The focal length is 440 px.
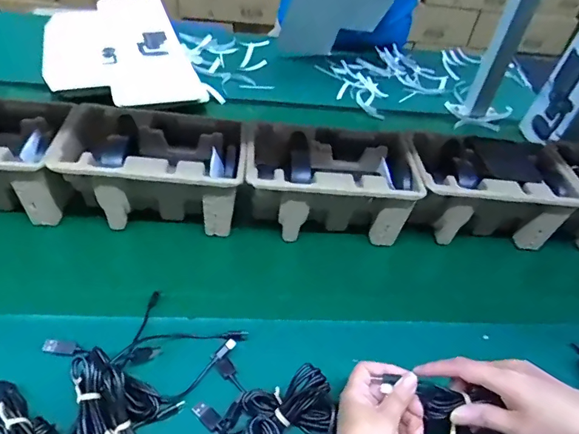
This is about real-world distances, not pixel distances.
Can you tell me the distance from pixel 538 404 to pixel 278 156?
404mm

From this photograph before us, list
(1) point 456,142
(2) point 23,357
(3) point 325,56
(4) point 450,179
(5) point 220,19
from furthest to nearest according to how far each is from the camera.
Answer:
1. (5) point 220,19
2. (3) point 325,56
3. (1) point 456,142
4. (4) point 450,179
5. (2) point 23,357

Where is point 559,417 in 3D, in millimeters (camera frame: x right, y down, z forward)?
(216, 161, 355)

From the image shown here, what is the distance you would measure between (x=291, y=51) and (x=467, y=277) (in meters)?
0.654

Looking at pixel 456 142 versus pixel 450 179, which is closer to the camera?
pixel 450 179

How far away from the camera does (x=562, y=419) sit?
0.354m

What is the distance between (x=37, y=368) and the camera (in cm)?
43.9

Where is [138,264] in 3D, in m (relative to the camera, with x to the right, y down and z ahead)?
(-0.205, 0.064, 0.600)

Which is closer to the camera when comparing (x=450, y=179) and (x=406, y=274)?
(x=450, y=179)

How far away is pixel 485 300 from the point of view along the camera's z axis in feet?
2.277

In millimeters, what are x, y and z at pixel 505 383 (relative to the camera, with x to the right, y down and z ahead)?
(183, 141, 375)

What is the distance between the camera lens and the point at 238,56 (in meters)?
1.003

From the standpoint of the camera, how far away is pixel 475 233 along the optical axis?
0.688 meters

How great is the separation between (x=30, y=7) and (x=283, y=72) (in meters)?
1.437

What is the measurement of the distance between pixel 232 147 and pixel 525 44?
1647 mm

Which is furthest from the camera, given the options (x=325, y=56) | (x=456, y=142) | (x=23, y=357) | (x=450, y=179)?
(x=325, y=56)

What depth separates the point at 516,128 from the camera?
0.858 metres

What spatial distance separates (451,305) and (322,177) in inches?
12.92

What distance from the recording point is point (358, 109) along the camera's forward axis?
2.953 feet

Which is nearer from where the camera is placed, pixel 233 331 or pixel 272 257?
pixel 233 331

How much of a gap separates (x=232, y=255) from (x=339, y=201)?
0.170 m

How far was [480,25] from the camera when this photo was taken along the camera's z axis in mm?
1660

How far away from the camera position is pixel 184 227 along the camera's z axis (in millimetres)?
598
